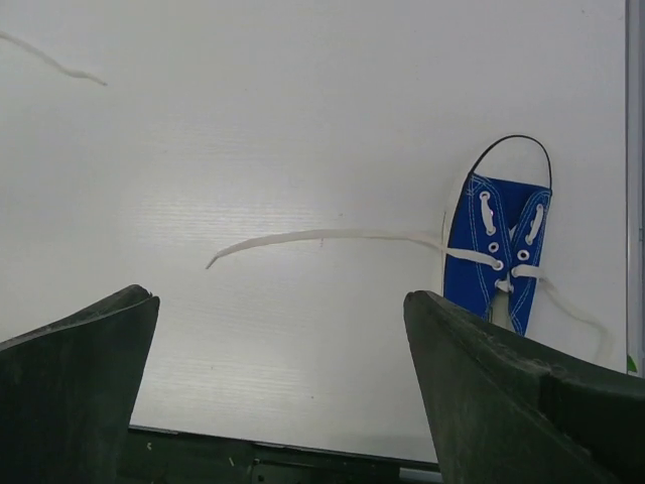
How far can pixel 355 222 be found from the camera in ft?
1.521

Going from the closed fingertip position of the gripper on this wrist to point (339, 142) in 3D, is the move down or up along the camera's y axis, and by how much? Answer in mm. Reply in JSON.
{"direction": "up", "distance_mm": 125}

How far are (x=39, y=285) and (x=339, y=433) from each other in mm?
371

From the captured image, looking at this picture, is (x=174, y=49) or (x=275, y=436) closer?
(x=275, y=436)

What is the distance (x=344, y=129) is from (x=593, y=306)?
0.305 meters

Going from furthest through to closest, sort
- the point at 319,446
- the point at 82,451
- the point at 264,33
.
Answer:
1. the point at 264,33
2. the point at 319,446
3. the point at 82,451

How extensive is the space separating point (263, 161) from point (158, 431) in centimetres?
31.2

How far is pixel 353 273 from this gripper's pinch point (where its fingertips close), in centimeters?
31.4

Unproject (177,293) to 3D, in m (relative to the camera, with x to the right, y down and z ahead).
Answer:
(-0.158, 0.057, 0.464)

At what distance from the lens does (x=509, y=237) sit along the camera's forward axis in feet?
1.325

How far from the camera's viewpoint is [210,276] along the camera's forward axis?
0.464 meters

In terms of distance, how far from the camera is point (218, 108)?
0.481 metres

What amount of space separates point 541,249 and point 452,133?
0.486 ft

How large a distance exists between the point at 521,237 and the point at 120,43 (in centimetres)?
48.5

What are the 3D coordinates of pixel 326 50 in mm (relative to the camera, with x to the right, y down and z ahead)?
(3, -212, 482)

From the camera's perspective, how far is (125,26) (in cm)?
49.5

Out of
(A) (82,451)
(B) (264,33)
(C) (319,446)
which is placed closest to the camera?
(A) (82,451)

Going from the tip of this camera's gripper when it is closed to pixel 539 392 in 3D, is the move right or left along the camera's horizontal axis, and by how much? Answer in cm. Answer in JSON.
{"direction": "right", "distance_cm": 5.1}

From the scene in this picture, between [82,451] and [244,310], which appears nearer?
[82,451]

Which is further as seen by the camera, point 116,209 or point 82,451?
point 116,209

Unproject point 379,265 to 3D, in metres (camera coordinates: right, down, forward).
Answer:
(0.058, 0.024, 0.459)

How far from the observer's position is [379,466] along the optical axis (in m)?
0.437

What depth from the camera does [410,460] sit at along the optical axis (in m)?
0.441

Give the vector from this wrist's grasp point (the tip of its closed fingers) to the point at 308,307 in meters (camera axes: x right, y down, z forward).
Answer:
(0.000, 0.050, 0.309)

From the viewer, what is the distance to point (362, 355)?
451mm

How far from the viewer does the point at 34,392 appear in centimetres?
7.5

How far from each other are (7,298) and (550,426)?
1.856 feet
